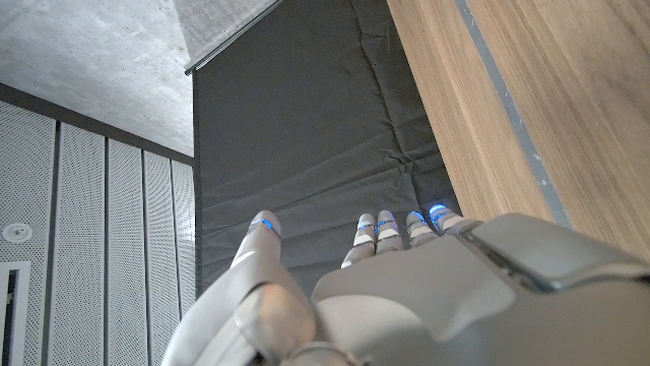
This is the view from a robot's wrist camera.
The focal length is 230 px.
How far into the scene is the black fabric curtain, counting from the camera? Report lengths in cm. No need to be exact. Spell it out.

seventy-five centimetres

